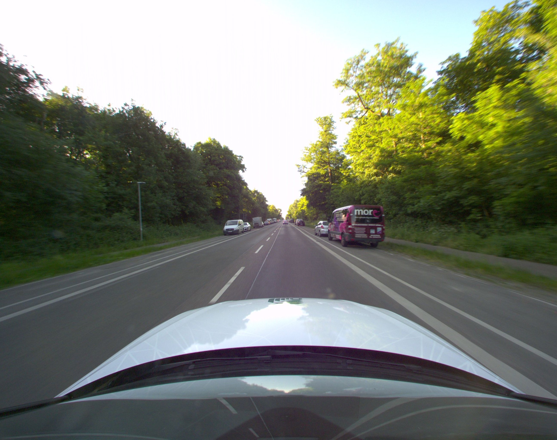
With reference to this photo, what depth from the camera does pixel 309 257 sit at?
8.46 meters

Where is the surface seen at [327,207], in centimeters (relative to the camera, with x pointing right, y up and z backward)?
(925, 231, -4290)

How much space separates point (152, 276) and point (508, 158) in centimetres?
1232

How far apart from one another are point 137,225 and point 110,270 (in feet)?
41.8

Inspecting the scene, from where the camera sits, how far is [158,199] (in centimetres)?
2083

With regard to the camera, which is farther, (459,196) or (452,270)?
(459,196)

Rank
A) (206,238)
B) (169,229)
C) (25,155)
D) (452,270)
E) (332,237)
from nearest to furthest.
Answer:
1. (452,270)
2. (25,155)
3. (332,237)
4. (206,238)
5. (169,229)

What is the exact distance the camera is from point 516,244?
25.9ft

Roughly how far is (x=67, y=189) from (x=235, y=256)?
10.7 meters

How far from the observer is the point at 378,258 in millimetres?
8311

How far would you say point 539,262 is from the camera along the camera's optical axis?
7.15 m

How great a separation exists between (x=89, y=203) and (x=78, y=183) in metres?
1.30

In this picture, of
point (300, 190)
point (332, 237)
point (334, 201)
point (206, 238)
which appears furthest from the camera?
point (300, 190)

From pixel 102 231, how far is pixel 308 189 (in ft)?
119

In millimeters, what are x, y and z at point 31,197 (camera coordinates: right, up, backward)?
(-12126, 1032, -10066)

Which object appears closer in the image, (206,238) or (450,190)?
(450,190)

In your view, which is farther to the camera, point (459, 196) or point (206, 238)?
point (206, 238)

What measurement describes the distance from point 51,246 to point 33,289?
903 cm

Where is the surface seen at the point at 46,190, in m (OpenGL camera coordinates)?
(-12.35, 1.44, -10.89)

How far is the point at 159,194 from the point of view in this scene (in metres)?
20.4

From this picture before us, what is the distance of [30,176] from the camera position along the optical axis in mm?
10579

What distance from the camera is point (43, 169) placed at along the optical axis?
1081 centimetres

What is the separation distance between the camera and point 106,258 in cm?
967
